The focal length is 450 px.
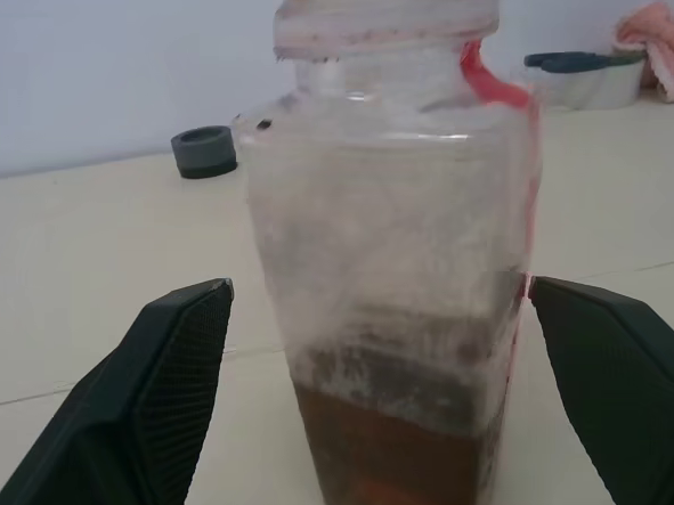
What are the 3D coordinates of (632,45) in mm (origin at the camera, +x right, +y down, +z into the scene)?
(321, -226, 475)

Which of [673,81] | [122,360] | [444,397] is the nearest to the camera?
[122,360]

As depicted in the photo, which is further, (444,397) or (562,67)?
(562,67)

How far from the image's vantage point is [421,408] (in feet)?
0.326

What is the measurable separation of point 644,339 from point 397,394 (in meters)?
0.051

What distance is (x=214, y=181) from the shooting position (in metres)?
0.401

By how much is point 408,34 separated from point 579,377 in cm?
6.7

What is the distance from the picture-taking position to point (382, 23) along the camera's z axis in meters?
0.072

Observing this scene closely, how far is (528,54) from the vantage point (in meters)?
0.515

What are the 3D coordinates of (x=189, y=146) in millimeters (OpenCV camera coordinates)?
(-129, -93, 395)

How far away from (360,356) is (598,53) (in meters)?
0.594

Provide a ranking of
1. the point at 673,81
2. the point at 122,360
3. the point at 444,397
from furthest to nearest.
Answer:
1. the point at 673,81
2. the point at 444,397
3. the point at 122,360

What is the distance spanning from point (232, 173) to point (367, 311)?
34.8 cm

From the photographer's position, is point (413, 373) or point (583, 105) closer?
point (413, 373)

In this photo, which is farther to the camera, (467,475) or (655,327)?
(467,475)

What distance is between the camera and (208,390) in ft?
0.275

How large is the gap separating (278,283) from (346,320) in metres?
0.017

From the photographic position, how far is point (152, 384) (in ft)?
0.206

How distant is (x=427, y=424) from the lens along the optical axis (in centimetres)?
10.1

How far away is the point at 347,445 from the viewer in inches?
4.60

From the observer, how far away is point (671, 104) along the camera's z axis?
1.522 ft

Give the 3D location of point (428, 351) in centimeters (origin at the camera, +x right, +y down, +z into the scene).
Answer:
(1.9, 2.0, 9.2)

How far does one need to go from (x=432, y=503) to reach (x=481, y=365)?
4.8 centimetres
